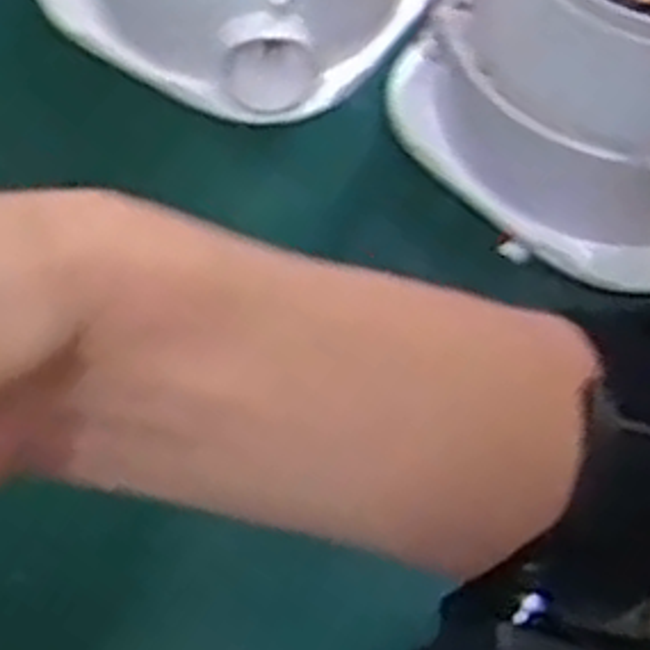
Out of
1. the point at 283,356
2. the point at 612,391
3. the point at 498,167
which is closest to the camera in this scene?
the point at 283,356

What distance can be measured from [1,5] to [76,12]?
0.100 ft

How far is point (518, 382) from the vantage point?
0.283m

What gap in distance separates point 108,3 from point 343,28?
0.088 metres

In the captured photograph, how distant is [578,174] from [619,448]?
0.187 m

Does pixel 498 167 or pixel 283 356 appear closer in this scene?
pixel 283 356

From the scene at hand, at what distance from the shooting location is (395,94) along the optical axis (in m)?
0.488

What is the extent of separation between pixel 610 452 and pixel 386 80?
23.9 centimetres

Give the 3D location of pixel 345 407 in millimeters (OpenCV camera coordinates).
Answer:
(4, 16, 269)

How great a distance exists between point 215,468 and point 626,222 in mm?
235

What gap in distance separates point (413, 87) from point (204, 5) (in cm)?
8.0

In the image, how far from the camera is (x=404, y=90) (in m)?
0.485

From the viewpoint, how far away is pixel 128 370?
0.786 feet

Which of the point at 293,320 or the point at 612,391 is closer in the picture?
the point at 293,320

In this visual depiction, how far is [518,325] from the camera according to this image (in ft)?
0.950

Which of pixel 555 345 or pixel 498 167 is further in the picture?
pixel 498 167

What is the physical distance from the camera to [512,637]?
27.9 cm

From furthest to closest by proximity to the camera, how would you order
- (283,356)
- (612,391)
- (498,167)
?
(498,167)
(612,391)
(283,356)

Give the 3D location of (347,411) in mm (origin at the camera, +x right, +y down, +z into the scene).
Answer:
(4, 17, 269)

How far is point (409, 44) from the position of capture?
1.577ft

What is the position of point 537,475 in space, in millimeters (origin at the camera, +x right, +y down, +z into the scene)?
(43, 31, 284)

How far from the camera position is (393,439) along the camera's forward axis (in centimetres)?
27.5

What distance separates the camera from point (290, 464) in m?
0.269
